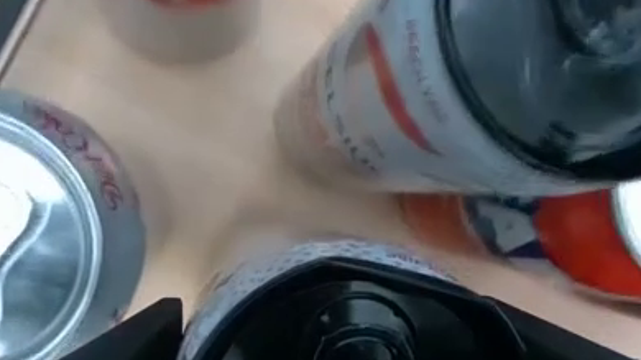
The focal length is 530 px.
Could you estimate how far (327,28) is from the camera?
23.6cm

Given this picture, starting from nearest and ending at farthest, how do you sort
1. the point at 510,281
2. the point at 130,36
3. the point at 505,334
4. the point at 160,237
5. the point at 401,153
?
the point at 505,334
the point at 401,153
the point at 130,36
the point at 160,237
the point at 510,281

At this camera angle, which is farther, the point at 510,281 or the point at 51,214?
the point at 510,281

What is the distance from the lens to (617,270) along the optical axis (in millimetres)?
134

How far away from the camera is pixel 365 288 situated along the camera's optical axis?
0.078 m

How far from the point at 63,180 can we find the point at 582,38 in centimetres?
9.3

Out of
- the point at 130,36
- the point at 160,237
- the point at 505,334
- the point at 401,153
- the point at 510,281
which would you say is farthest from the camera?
the point at 510,281

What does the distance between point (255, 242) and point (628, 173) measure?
0.162 metres

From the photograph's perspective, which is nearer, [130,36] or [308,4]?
[130,36]

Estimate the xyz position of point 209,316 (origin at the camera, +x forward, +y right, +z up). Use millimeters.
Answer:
(81, -17, -21)

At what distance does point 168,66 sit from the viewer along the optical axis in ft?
0.723

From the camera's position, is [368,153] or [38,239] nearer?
[38,239]

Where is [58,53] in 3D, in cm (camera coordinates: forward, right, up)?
(21.0, -10.5, 5.1)

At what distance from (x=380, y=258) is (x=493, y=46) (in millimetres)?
36

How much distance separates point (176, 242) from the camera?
0.219 metres

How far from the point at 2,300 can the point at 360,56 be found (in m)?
0.084

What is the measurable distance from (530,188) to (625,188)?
4.8cm

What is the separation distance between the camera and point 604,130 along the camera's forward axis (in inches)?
3.45

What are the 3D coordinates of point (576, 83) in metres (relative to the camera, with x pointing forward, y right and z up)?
(0.087, 0.039, 0.015)

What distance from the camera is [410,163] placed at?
0.374ft

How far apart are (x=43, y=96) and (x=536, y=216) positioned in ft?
0.606

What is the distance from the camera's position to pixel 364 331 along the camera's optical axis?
0.077m

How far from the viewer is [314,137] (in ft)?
0.544
